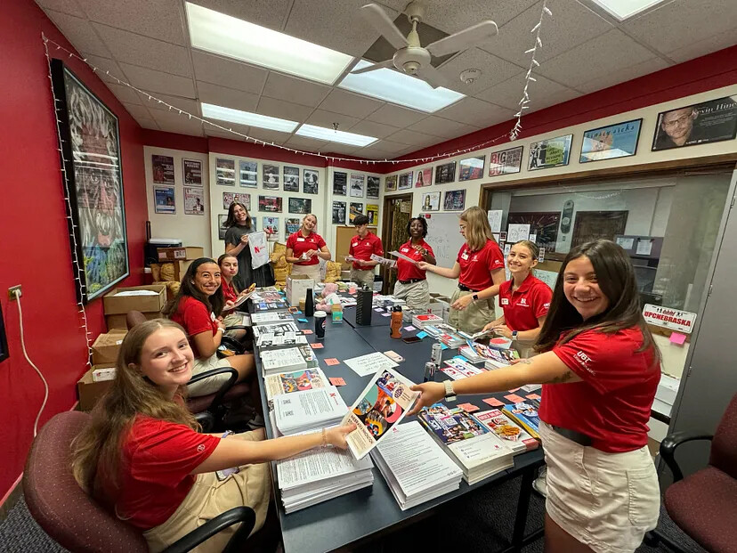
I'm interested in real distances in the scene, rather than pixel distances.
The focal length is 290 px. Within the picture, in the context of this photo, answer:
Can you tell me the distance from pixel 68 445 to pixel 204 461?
419 millimetres

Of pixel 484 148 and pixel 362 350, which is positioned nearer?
pixel 362 350

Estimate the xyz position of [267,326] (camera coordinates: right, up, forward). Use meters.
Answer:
(-0.76, -0.38, 2.19)

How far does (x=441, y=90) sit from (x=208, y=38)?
2152 millimetres

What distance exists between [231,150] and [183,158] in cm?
78

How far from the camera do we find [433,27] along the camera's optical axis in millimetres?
2012

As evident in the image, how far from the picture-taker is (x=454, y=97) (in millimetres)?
3113

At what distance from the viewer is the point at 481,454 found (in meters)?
1.04

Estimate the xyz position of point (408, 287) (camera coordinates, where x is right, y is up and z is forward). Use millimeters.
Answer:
(485, -131, 3539)

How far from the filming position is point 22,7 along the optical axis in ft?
5.80

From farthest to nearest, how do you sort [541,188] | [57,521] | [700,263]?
[541,188] > [700,263] > [57,521]

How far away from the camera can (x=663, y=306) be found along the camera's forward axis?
8.25 feet

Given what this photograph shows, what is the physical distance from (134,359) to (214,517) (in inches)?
23.8

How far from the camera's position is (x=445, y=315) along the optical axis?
374 centimetres

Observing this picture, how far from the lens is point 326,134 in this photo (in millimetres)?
4582

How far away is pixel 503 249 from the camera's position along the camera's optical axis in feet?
13.0

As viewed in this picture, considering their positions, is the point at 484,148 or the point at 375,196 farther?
the point at 375,196

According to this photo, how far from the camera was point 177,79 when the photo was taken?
2891 millimetres

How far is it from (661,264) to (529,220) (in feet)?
4.51

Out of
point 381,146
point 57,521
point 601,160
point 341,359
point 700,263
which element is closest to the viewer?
point 57,521

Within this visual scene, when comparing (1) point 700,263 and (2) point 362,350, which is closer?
(2) point 362,350

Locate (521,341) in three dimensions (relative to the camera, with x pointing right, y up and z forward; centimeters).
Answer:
(99, -42, 188)

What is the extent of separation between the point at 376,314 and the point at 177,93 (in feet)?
10.8
